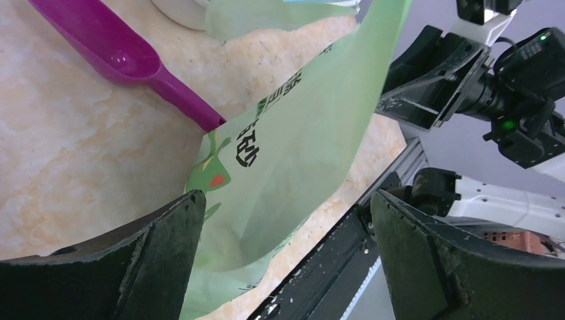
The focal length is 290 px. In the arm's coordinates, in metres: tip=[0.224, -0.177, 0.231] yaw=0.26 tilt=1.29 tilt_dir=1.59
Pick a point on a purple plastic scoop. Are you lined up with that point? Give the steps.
Purple plastic scoop: pixel (114, 49)
Spot straight below the gripper: (160, 230)
Gap right in the image: about -0.080 m
Gap up in the image: about 0.180 m
Image right, in the arm's axes = (cos(yaw), sin(yaw)) = (cos(0.26), sin(0.26)) = (0.966, 0.257)
Image up, in the arm's axes = (-sin(yaw), cos(yaw)) = (-0.257, 0.966)
Move = gap right * image right + gap up * image up = -0.080 * (0.966, 0.257) + 0.180 * (-0.257, 0.966) = (-0.124, 0.153) m
Target = tip + move = (0.224, -0.177) + (-0.124, 0.153) = (0.100, -0.024) m
Length of the move = sqrt((-0.124)^2 + 0.153^2) = 0.197 m
Lined up (within 0.02 m)? 0.197 >= 0.02, so no
